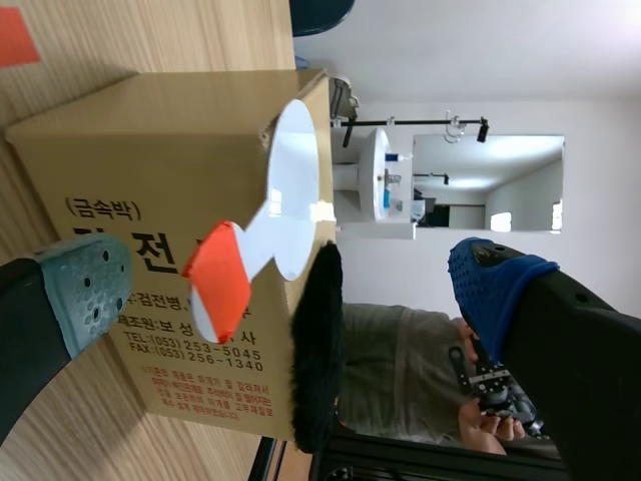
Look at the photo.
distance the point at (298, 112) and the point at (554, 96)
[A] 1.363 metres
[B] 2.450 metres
[B]
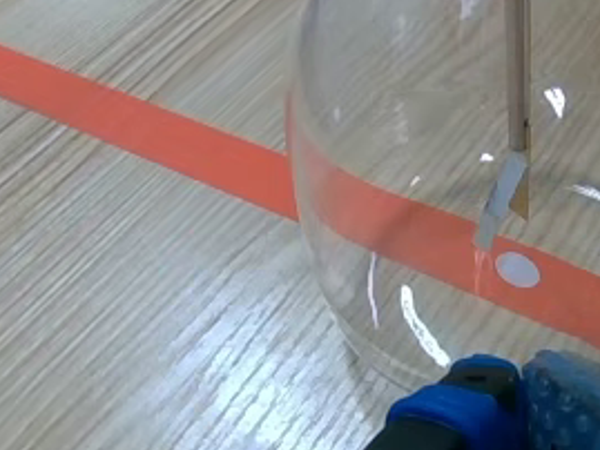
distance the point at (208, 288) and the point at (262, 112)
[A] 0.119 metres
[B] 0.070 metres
[B]
